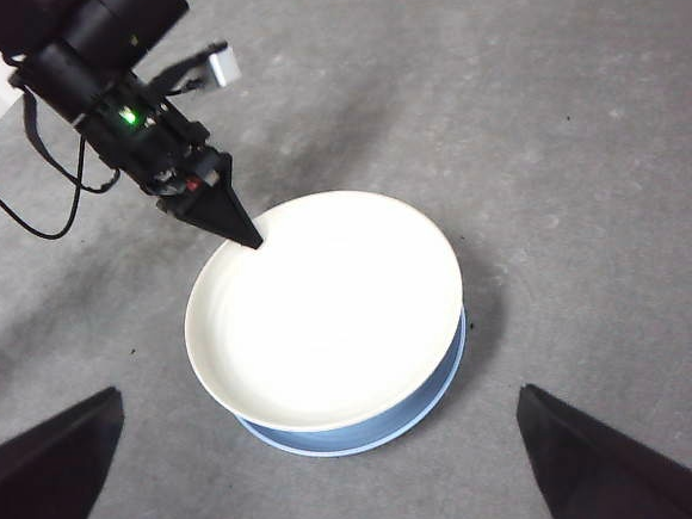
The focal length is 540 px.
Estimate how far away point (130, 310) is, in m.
0.519
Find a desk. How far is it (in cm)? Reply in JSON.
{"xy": [573, 168], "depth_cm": 47.4}
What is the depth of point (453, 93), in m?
0.573
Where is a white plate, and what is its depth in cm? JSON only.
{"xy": [328, 306], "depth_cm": 41.4}
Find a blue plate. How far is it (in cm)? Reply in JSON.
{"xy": [431, 400], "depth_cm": 36.0}
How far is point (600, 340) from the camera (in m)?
0.382
